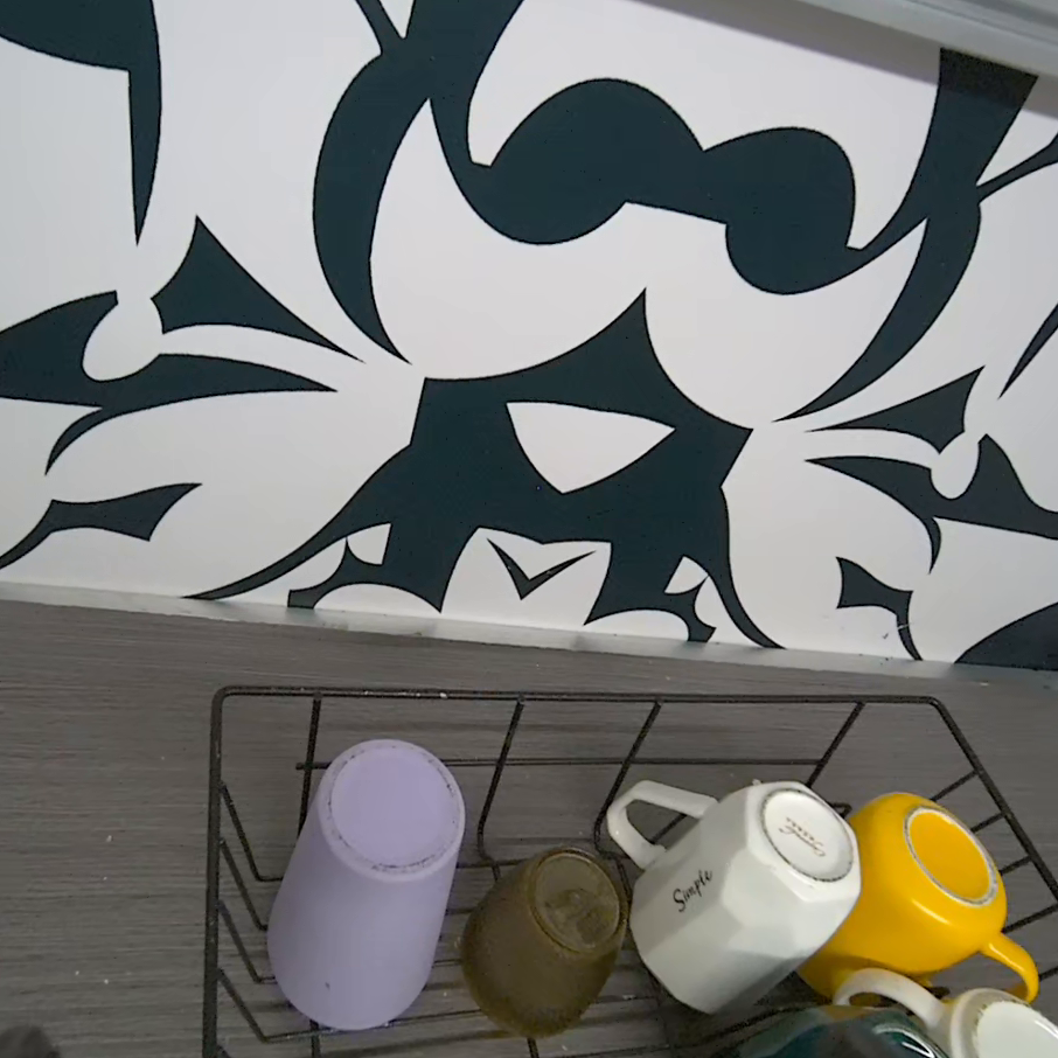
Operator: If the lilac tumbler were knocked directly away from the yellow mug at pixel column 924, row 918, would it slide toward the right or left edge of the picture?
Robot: left
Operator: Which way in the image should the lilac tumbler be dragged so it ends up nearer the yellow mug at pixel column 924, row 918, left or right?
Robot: right
